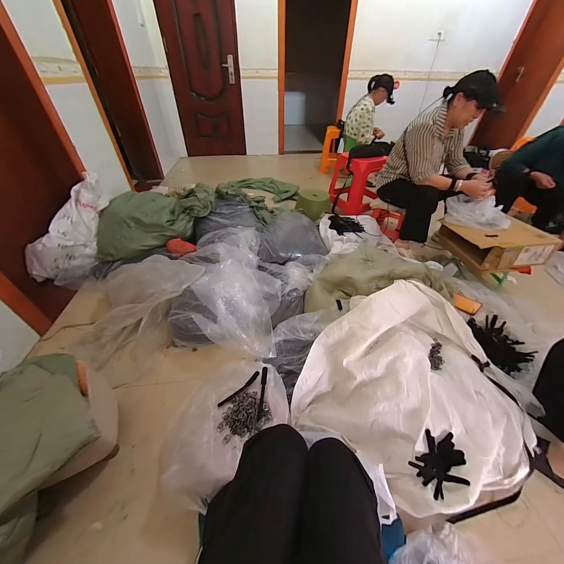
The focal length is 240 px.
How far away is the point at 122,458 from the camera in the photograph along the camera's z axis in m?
0.729

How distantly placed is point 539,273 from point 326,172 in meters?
1.994

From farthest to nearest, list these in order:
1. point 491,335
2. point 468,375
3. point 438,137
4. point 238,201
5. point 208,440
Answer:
point 238,201 > point 438,137 > point 491,335 > point 468,375 > point 208,440

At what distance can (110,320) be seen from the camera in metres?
1.032

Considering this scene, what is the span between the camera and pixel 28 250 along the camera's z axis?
1.179 metres

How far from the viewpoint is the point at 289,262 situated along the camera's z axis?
1.292m

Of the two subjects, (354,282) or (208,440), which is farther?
(354,282)

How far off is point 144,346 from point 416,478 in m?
1.044

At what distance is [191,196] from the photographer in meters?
1.659

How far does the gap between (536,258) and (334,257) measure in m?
0.908

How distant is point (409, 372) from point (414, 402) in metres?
0.092

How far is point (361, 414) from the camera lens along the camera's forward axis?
74.0 centimetres

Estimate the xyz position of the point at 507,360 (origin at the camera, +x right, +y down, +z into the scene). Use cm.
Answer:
(88.4, 30.9, 93.1)

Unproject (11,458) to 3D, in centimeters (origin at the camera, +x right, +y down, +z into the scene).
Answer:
(-59.9, 39.2, 52.7)

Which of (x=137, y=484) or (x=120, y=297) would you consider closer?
(x=137, y=484)

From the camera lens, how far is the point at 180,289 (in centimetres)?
104.7

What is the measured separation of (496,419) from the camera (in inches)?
28.23

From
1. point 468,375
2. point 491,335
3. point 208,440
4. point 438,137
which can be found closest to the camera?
point 208,440

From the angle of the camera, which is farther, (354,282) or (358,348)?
(354,282)

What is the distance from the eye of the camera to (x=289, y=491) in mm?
392

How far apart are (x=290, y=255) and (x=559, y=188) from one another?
1.697 meters

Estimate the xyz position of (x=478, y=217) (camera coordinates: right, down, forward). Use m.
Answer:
(0.980, -0.321, 1.184)

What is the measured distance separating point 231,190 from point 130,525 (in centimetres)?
172.4
